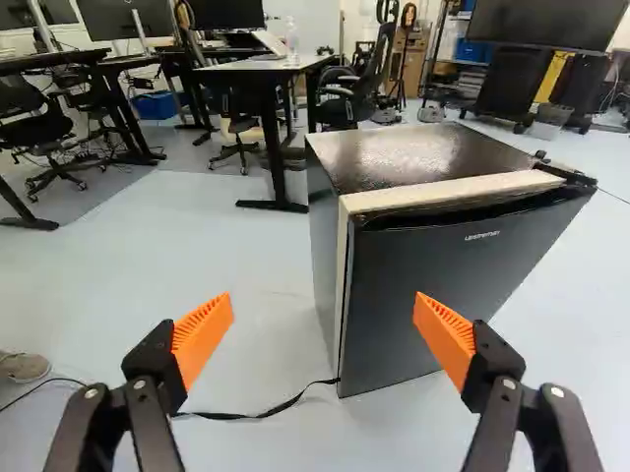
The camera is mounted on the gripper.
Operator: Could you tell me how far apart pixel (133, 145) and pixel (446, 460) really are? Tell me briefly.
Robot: Going straight from pixel (133, 145) to pixel (446, 460) covers 10.8 feet.
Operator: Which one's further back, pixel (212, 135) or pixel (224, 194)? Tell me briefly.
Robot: Between pixel (212, 135) and pixel (224, 194), the one lying at greater depth is pixel (212, 135).
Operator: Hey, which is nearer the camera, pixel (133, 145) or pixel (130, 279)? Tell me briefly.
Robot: Pixel (133, 145) and pixel (130, 279) differ in depth, and the closer of them is pixel (130, 279).
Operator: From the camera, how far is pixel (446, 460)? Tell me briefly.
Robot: From where the picture was taken, pixel (446, 460) is about 2.4 feet away.
